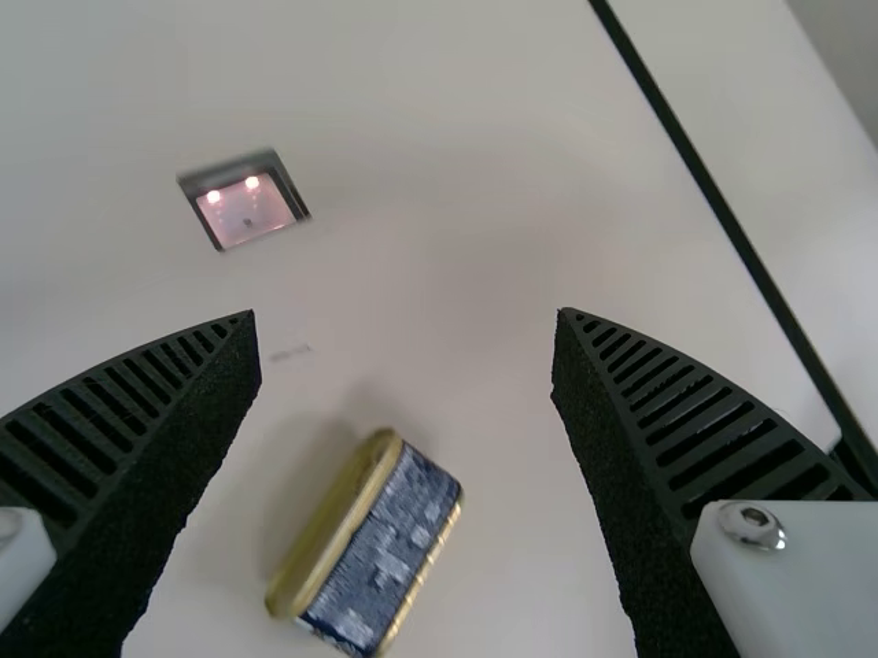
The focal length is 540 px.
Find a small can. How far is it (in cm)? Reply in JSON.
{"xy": [349, 579], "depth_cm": 24.0}
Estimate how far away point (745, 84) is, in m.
0.552
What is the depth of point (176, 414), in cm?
9.6
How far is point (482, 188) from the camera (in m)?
0.394
